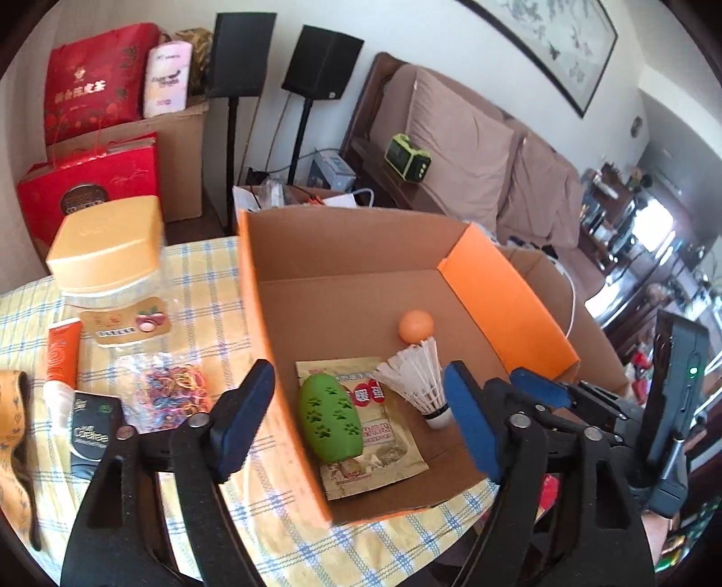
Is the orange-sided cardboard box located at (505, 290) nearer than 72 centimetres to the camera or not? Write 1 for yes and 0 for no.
1

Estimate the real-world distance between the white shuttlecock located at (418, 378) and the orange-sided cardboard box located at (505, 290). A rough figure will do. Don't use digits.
Eighteen centimetres.

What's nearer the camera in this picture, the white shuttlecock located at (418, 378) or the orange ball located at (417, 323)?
The white shuttlecock.

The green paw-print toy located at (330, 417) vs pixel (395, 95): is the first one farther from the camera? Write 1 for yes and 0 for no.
0

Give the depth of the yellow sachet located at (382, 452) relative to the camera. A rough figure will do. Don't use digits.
Twenty centimetres.

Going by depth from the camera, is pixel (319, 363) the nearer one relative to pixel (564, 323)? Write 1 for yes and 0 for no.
1

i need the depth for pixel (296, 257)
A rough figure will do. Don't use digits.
Twenty-nine centimetres.

